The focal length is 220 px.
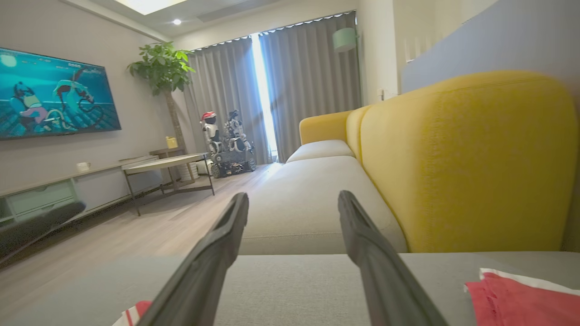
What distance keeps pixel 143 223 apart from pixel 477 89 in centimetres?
225.1

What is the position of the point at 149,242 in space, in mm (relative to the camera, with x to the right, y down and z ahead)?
(-953, 415, 1492)

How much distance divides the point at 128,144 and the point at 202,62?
6.331 feet

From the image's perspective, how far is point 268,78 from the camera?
11.863ft

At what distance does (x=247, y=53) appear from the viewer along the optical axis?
11.742ft

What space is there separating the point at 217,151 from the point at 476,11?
3408 millimetres

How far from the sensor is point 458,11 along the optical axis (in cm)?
118.2

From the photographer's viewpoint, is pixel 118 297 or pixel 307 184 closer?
pixel 118 297

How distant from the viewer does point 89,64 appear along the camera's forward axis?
7.494ft

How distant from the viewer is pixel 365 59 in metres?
2.758

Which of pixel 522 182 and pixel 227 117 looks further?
pixel 227 117

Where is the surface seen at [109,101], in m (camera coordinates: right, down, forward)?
(-2.066, -0.921, 2.487)

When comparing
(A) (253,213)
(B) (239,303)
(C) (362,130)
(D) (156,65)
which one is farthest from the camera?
(D) (156,65)

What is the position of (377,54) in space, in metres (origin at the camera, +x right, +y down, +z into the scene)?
(0.845, -1.233, 2.138)

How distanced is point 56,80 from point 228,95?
7.237 feet

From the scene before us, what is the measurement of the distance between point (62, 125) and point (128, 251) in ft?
5.240

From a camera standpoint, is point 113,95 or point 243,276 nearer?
point 243,276

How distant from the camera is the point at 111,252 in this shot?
1430mm

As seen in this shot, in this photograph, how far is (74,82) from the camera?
2130mm

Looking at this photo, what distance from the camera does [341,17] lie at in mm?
3230

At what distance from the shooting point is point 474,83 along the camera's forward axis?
43.4 cm

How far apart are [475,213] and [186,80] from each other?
3.604 metres

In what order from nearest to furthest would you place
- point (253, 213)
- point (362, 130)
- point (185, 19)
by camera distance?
point (253, 213)
point (362, 130)
point (185, 19)
